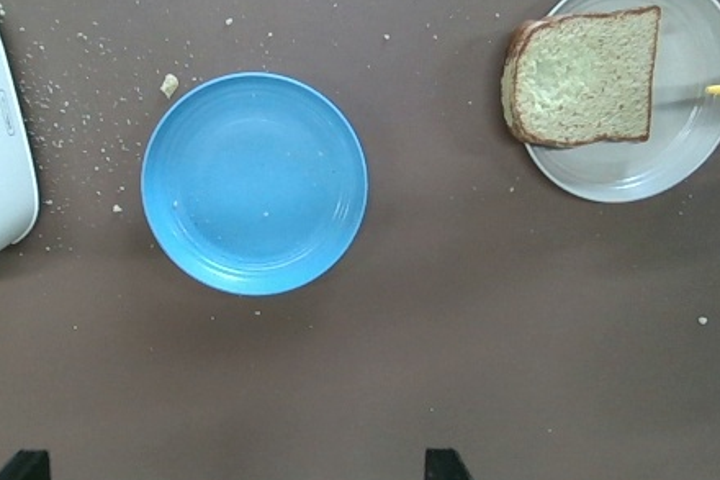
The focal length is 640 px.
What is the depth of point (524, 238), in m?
0.60
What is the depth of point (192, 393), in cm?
63.2
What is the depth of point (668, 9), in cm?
54.2
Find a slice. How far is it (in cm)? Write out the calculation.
Location: (578, 69)
Opposite edges: (577, 14), (589, 143)
Size in the image = √((589 - 577)² + (143 - 14)²) = 130 px
Real size ≈ 10.8 cm
Depth = focal length × real size / size in the image = 640 × 10.8 / 130 = 53.2 cm
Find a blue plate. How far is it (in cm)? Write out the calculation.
Location: (254, 184)
Opposite edges: (143, 183), (367, 183)
Size in the image = 367 - 143 = 224 px
Real size ≈ 19.7 cm
Depth = focal length × real size / size in the image = 640 × 19.7 / 224 = 56.3 cm
